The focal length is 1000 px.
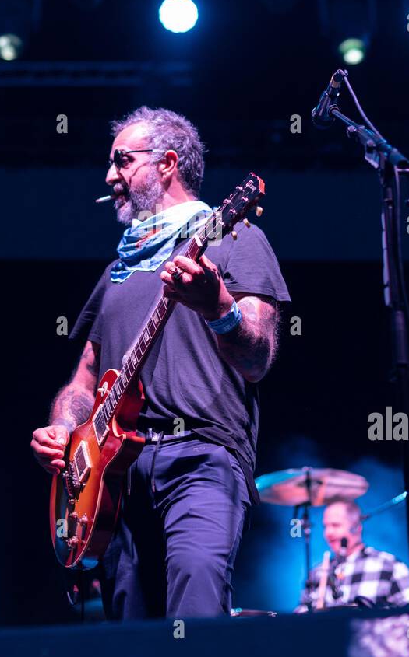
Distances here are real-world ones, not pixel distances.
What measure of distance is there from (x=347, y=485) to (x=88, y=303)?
139 inches

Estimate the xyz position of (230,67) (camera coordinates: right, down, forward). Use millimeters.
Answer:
(182, -1790, 6746)

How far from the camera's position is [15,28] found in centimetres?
595

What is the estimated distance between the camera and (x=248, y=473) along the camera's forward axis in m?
2.82

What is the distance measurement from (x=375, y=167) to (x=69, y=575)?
1.69 m

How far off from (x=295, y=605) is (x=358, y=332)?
80.5 inches

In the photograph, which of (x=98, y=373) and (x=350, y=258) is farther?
(x=350, y=258)

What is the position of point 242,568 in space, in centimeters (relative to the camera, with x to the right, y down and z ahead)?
(28, 175, 745)

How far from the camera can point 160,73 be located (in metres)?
6.50

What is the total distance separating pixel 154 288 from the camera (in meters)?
3.11

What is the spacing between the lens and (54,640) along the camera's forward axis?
61.5 inches

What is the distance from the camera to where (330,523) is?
22.2 feet

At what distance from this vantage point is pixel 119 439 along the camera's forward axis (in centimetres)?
276

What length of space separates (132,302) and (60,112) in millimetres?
3969

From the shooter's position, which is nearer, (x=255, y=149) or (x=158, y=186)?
(x=158, y=186)

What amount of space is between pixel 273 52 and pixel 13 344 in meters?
2.82

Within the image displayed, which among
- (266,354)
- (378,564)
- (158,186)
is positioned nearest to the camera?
(266,354)

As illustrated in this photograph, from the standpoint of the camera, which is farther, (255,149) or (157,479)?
(255,149)

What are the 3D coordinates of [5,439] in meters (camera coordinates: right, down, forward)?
(-1.46, 0.81, 7.37)

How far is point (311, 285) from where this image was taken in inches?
286

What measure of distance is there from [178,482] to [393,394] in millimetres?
4815

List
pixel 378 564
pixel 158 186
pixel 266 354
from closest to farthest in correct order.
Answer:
pixel 266 354, pixel 158 186, pixel 378 564

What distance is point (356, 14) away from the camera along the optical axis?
19.9ft
